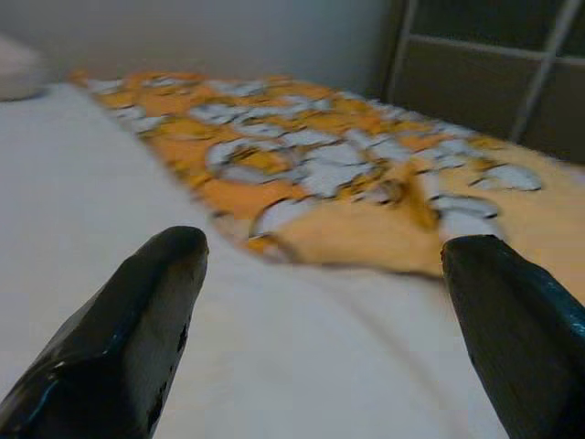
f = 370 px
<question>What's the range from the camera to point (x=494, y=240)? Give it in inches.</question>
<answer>3.5</answer>
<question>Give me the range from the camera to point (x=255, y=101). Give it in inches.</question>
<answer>40.9</answer>
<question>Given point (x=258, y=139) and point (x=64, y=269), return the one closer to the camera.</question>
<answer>point (x=64, y=269)</answer>
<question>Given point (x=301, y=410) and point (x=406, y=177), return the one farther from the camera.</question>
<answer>point (x=406, y=177)</answer>
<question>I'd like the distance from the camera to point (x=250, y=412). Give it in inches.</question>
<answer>11.0</answer>
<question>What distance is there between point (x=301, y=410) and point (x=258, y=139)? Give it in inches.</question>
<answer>22.6</answer>
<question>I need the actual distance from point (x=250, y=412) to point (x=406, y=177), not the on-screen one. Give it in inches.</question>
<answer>14.7</answer>
